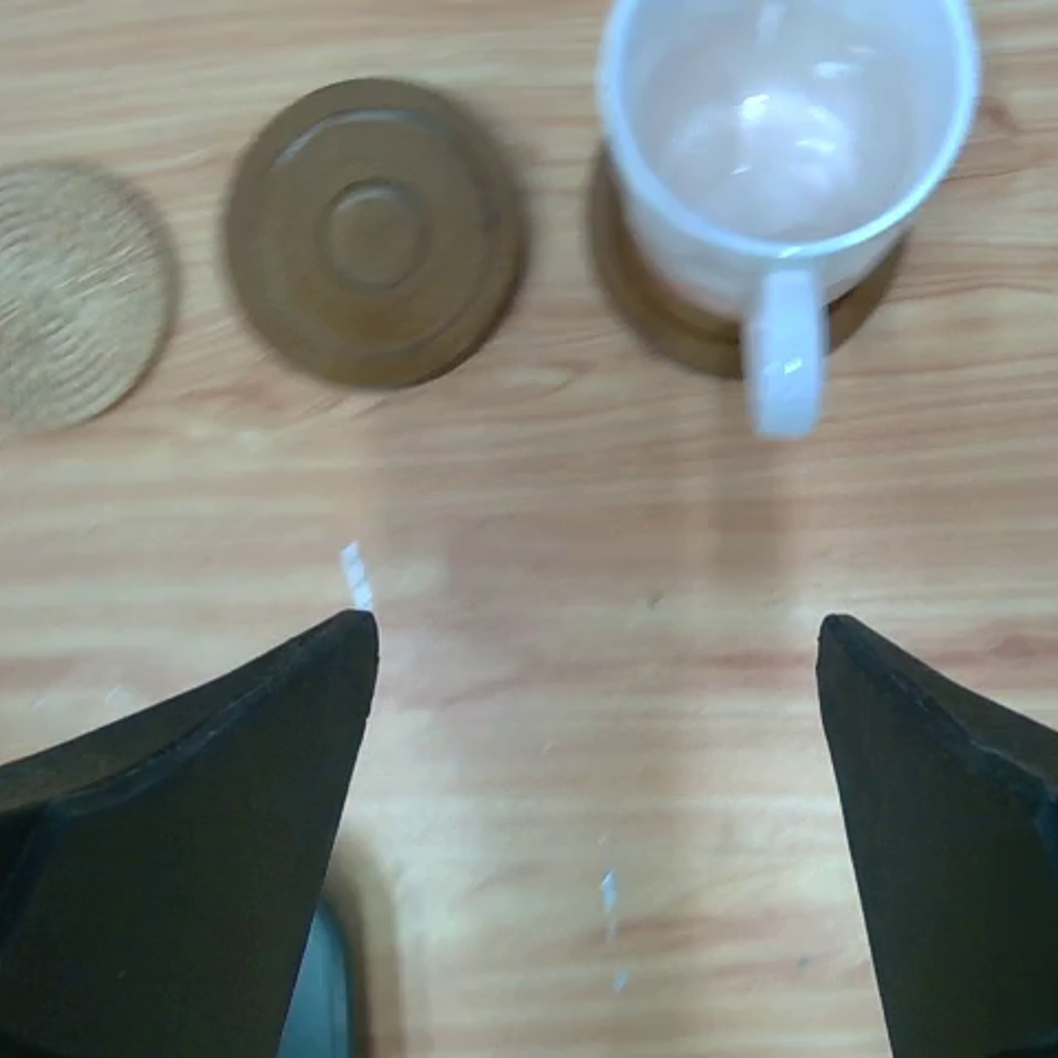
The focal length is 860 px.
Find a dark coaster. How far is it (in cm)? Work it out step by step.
Position in the image: (375, 214)
Edges: (375, 80), (375, 386)
Size in pixels = 386 − 80 = 306 px
True size ≈ 10.9 cm
Depth = focal length × true size / size in pixels = 860 × 10.9 / 306 = 30.6 cm
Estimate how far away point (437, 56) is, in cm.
30.8
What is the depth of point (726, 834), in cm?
29.9
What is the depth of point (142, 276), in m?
0.31
